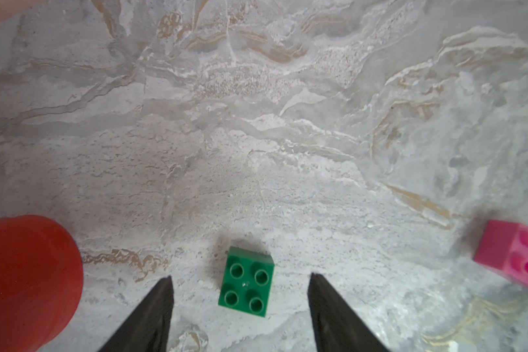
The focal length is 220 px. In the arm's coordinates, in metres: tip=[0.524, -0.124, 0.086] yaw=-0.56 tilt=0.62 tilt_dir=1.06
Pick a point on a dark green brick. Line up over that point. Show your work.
Dark green brick: pixel (248, 277)
Going straight down, the gripper lands at: (244, 254)
Offset right in the picture ~ 0.003 m
Offset up in the picture ~ -0.014 m
Picture right, in the arm's axes = (cos(yaw), sin(yaw)) = (cos(-0.56), sin(-0.56)) = (0.847, -0.531)
Picture up, in the arm's axes = (-sin(yaw), cos(yaw)) = (0.531, 0.847)
Move = offset right * picture right + offset up * picture up = 0.003 * (0.847, -0.531) + (-0.014) * (0.531, 0.847) = (-0.005, -0.013) m
Goal = tip + move = (0.524, -0.124) + (-0.005, -0.013) = (0.519, -0.137) m
Length of the move = sqrt((-0.005)**2 + (-0.013)**2) = 0.014 m
Lined up before moving (within 0.02 m)? 0.014 < 0.02, so yes
